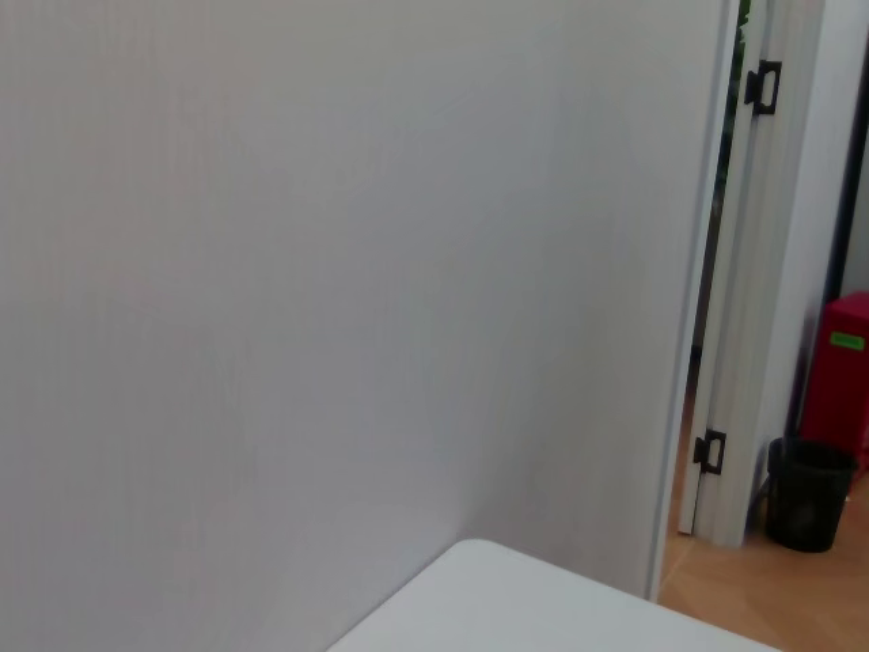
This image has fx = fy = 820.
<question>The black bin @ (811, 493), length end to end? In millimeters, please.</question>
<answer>About 319 millimeters.</answer>
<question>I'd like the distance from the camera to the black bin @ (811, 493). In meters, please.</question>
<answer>2.254 meters, roughly.</answer>
